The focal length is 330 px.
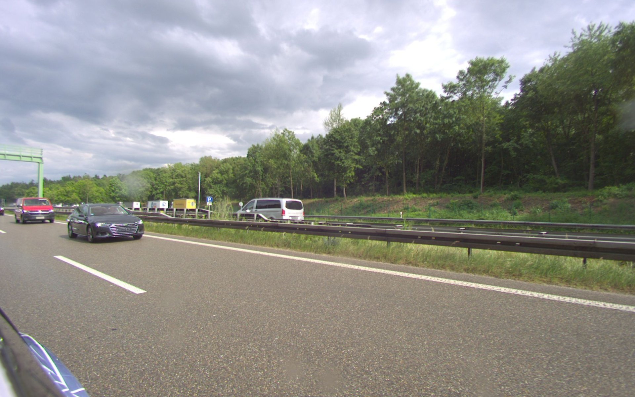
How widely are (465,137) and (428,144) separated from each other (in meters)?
7.17

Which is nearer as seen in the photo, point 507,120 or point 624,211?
point 624,211

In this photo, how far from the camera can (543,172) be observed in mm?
44460

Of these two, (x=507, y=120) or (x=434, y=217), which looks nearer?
(x=434, y=217)

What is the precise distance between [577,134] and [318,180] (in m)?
44.2

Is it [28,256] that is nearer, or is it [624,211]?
[28,256]

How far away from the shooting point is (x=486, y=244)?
6.74 metres

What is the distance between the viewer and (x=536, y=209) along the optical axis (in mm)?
28584

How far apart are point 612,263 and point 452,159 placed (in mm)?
56521

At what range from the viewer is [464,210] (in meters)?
33.1

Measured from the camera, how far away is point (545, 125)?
138ft

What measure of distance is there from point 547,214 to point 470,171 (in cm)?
2498

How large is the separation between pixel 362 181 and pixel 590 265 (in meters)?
59.2

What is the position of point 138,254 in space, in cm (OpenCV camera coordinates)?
(-511, 162, 969)

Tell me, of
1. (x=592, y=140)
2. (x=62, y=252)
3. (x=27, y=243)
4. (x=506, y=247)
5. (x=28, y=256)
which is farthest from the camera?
(x=592, y=140)

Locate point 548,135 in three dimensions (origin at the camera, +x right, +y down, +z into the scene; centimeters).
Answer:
(3014, -765, 4215)

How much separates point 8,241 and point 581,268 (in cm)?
1918

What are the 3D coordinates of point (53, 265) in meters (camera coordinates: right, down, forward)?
(-6.37, 1.61, 8.10)

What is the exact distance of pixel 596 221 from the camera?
24043mm

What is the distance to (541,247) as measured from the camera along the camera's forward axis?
6.08 metres

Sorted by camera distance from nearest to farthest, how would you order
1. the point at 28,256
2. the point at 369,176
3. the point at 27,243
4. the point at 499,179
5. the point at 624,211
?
the point at 28,256, the point at 27,243, the point at 624,211, the point at 499,179, the point at 369,176

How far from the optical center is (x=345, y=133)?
48262mm

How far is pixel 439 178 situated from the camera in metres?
54.7
